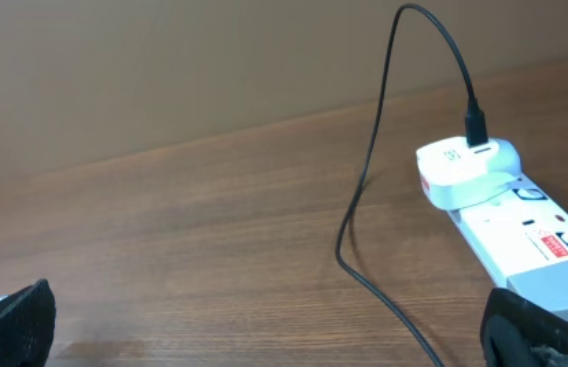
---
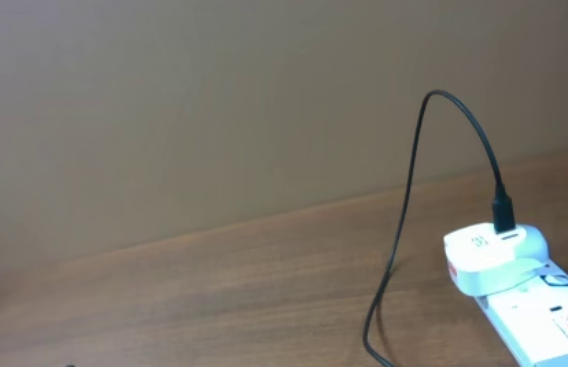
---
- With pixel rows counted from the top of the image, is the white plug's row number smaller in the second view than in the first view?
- No
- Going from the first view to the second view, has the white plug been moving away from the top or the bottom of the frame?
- The top
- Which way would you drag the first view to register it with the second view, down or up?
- Down
